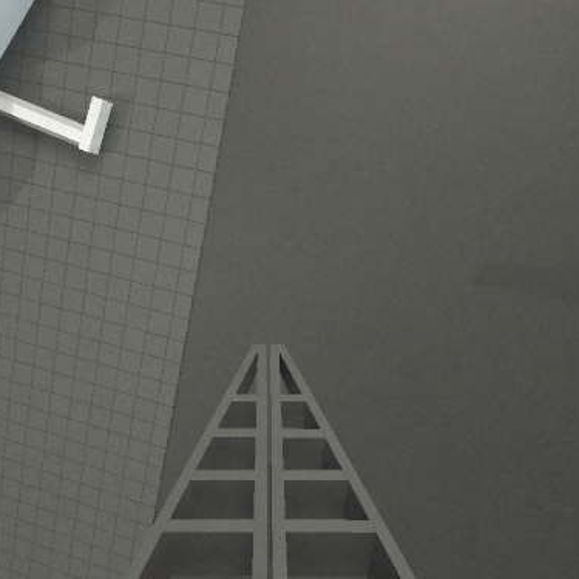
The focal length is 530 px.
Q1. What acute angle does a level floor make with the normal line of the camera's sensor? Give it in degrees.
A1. 75

